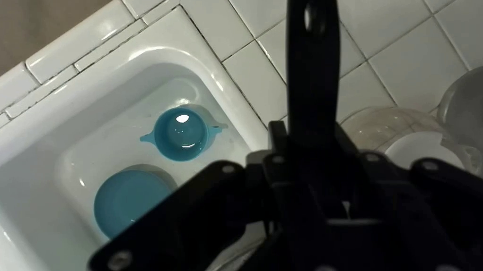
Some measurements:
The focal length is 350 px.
(1) Which direction of camera yaw, left or right, would bring the blue bowl at (x=133, y=191) closer to the middle of the image?
Solution: Left.
(2) If the robot was trying to centre the blue bowl at (x=133, y=191), did its aim overshoot to the right?
Solution: Yes.
